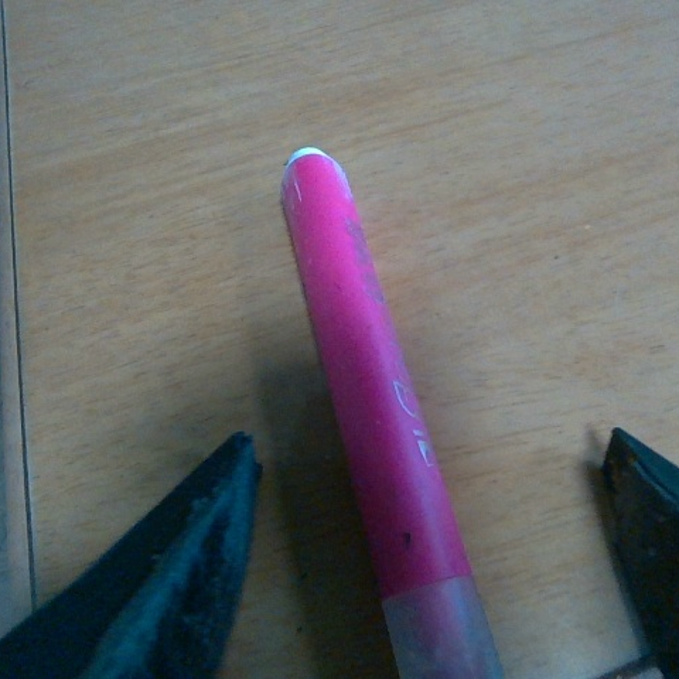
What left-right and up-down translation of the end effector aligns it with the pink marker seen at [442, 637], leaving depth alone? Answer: 0 centimeters to the right, then 1 centimeter down.
